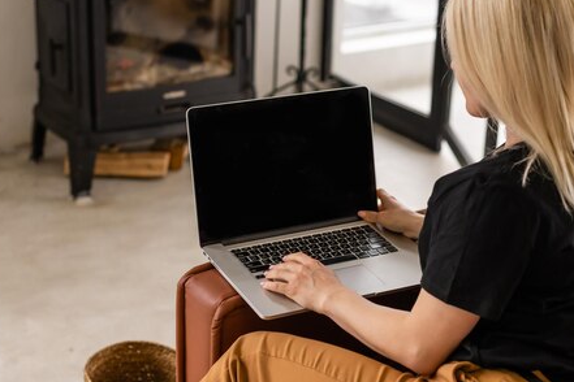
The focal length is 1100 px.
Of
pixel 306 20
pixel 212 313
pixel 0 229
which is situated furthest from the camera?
pixel 306 20

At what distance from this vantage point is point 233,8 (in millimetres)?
3748

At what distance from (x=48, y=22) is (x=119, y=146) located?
0.56m

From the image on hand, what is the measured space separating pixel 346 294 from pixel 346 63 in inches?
116

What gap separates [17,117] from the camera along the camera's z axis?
401cm

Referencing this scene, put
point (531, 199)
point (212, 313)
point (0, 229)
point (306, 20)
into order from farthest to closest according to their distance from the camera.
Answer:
point (306, 20) > point (0, 229) > point (212, 313) > point (531, 199)

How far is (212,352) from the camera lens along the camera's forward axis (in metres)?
1.83

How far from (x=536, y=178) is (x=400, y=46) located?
2.88 m

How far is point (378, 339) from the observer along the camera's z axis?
5.38 feet

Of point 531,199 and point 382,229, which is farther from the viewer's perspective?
point 382,229

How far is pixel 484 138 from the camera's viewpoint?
376 centimetres

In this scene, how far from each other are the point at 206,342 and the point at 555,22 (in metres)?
0.78

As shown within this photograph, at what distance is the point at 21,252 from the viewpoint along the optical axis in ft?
10.8

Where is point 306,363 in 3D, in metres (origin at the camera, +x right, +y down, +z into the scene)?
(0.03, 0.26, 1.66)

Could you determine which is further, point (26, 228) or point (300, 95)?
point (26, 228)

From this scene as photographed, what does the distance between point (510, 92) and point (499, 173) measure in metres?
0.11

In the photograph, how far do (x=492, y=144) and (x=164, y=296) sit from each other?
1.21m

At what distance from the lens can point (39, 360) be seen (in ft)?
8.95

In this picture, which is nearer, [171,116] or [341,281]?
[341,281]

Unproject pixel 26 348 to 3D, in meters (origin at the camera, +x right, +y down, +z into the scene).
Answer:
(-0.65, 0.40, 2.77)

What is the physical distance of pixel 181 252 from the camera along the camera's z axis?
333cm

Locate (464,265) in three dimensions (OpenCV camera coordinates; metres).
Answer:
(0.25, 0.10, 1.52)

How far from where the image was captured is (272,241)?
6.48 ft
